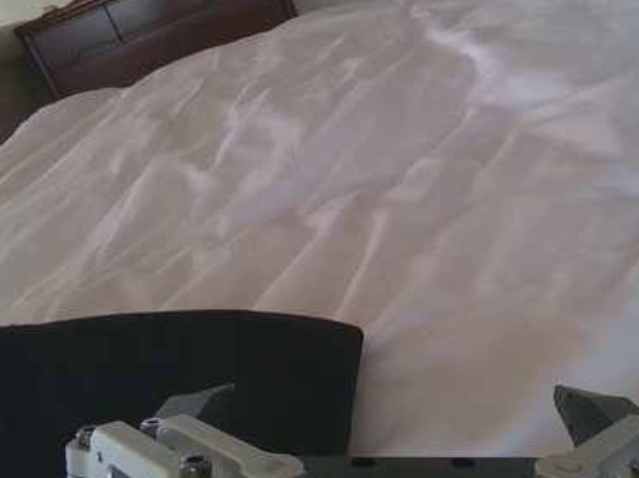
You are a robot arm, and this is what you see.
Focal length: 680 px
- Report the point-to-point distance between pixel (250, 160) and pixel (142, 119). Use meters. A rough figure will do. Leave out the unit.
= 0.39
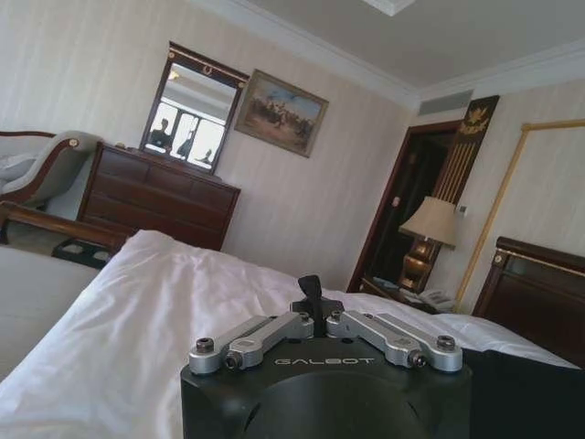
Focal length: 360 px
- Report the point-to-point distance between pixel (277, 251) and pixel (37, 144). Use meters. A rough figure will do. Leave out the unit.
= 2.31
